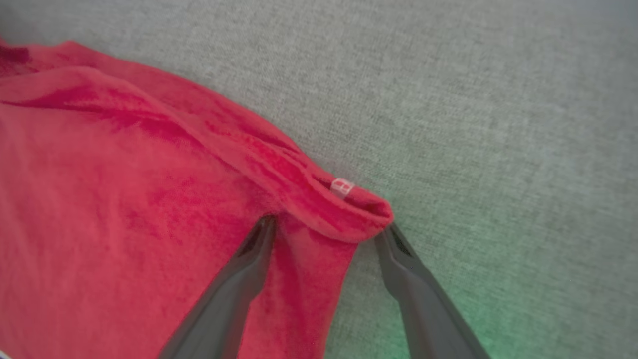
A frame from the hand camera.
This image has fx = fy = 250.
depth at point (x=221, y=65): 5.1 inches
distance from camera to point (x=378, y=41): 4.6 inches
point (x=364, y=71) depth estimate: 4.6 inches
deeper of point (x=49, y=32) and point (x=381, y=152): point (x=49, y=32)
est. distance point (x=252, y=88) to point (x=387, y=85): 2.7 inches
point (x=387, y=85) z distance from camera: 4.5 inches
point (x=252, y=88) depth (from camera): 5.0 inches
